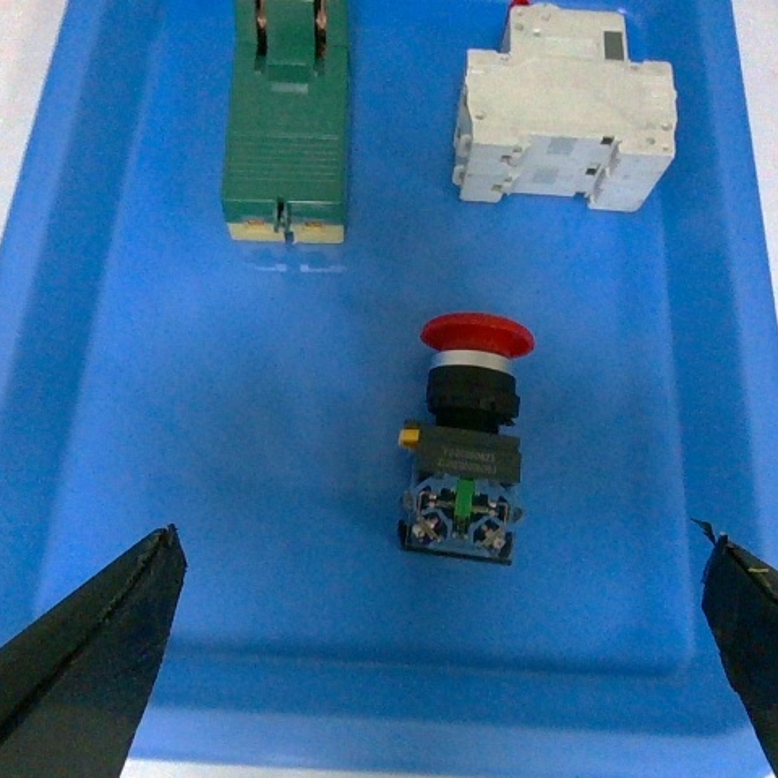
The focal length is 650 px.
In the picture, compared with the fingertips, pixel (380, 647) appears lower.
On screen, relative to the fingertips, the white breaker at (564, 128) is higher.
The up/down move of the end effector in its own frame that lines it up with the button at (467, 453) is 4.1 centimeters down.
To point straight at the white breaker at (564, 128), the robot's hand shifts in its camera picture up.
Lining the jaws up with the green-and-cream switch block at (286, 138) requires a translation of 4.1 centimeters left and 3.5 centimeters up.
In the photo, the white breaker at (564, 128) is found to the right of the gripper.
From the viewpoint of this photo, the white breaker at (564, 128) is 22.6 centimeters away.
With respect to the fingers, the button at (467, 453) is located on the right.
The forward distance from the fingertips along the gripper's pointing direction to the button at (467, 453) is 8.2 centimeters.
